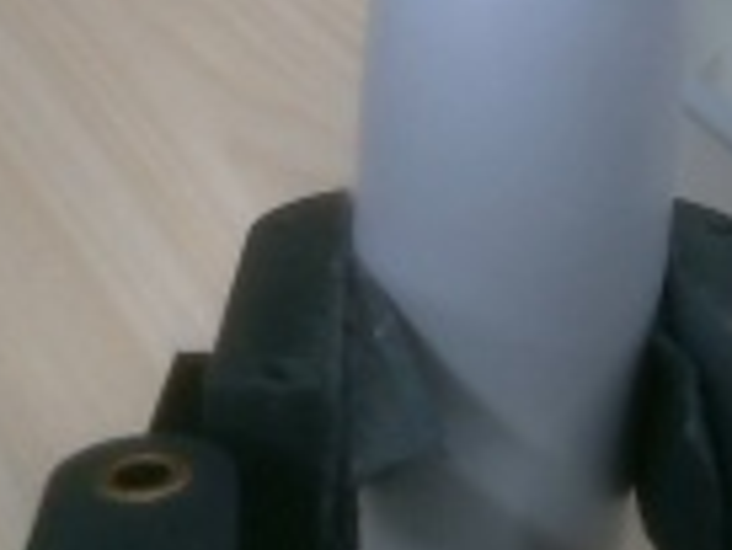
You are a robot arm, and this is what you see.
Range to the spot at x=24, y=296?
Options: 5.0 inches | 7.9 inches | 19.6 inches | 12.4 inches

12.4 inches

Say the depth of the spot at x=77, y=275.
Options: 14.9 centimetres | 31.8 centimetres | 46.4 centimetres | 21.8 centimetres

31.8 centimetres

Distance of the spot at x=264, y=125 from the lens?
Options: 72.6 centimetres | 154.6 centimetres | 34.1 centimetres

34.1 centimetres

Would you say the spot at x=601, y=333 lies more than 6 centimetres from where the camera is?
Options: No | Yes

Yes

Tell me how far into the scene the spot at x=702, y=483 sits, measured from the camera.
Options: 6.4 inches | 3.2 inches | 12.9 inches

3.2 inches

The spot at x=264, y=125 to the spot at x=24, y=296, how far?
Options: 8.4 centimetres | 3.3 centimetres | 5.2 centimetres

8.4 centimetres

